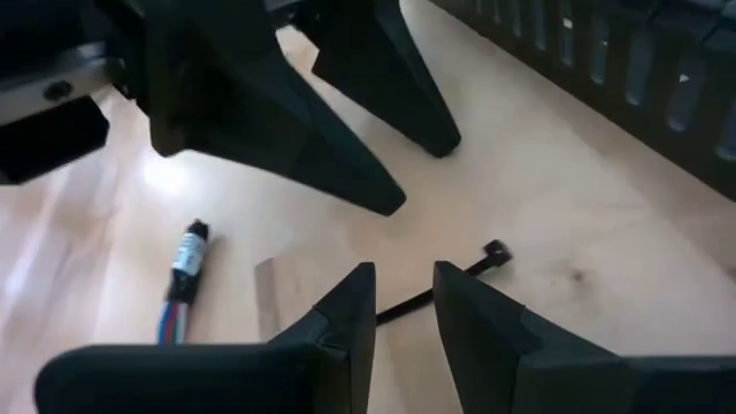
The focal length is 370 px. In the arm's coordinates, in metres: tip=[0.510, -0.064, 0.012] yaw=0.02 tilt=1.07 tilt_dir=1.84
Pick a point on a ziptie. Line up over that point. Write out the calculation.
Ziptie: pixel (407, 307)
Where the gripper would land: (420, 291)
Offset right in the picture ≈ -0.005 m
Offset up in the picture ≈ -0.005 m
Picture right, in the arm's axes = (cos(yaw), sin(yaw)) = (cos(0.02), sin(0.02)) = (1.000, 0.020)
Picture up, in the arm's axes = (-sin(yaw), cos(yaw)) = (-0.020, 1.000)
Move = offset right × picture right + offset up × picture up = -0.005 × (1.000, 0.020) + (-0.005) × (-0.020, 1.000) = (-0.005, -0.005) m
Goal = tip + move = (0.510, -0.064) + (-0.005, -0.005) = (0.505, -0.069) m
Length of the move = √((-0.005)² + (-0.005)²) = 0.007 m
Lined up already (within 0.02 m)? 0.007 < 0.02, so yes
